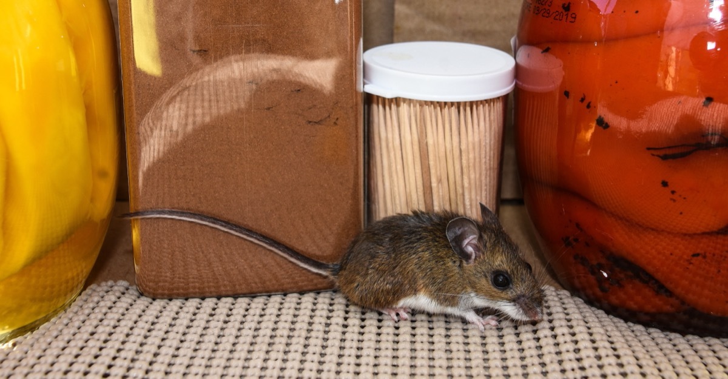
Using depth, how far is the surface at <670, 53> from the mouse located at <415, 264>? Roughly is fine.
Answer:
10 centimetres
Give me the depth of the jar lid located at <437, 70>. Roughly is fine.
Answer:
33 centimetres
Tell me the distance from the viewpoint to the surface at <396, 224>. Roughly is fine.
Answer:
34 centimetres
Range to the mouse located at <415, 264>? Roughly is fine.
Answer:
33 centimetres
